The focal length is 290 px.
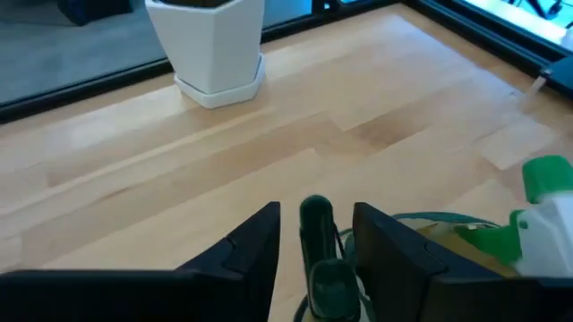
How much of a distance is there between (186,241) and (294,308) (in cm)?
12.2

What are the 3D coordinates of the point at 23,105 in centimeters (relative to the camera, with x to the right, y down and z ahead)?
(-36.4, -8.1, 39.3)

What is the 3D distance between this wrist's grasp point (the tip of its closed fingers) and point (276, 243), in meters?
0.03

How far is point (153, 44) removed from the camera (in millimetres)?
2062

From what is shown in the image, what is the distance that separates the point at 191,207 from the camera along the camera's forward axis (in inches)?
12.20

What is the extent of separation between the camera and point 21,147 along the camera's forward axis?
364 mm

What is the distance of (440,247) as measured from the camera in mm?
70

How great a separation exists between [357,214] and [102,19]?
2.92 m

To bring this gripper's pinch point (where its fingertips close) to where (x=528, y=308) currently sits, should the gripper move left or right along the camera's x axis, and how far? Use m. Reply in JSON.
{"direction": "right", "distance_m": 0.021}

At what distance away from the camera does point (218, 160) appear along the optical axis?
13.71 inches

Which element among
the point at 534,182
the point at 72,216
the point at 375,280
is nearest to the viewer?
the point at 375,280

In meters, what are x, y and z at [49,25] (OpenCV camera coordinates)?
(-1.871, -1.081, 2.240)

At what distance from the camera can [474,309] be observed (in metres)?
0.05

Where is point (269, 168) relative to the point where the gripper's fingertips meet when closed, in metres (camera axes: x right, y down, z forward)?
(-0.033, -0.013, 0.230)

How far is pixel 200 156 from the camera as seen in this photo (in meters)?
0.35

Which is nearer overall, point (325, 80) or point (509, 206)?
point (509, 206)

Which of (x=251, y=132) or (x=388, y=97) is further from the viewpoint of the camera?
(x=388, y=97)

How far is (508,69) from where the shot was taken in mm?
447

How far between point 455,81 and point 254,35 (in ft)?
1.00

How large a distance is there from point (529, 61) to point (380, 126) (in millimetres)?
271

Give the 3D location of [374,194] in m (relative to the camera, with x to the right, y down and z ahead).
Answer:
(0.093, 0.034, 0.316)

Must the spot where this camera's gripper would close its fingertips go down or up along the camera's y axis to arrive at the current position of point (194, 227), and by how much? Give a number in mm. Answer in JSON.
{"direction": "down", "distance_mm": 46}

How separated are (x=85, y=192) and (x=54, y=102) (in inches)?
7.04

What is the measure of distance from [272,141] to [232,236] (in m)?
0.29

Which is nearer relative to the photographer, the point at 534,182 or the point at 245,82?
the point at 534,182

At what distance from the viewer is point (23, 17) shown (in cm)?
231.2

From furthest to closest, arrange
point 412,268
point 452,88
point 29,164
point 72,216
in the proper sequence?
point 452,88 → point 29,164 → point 72,216 → point 412,268
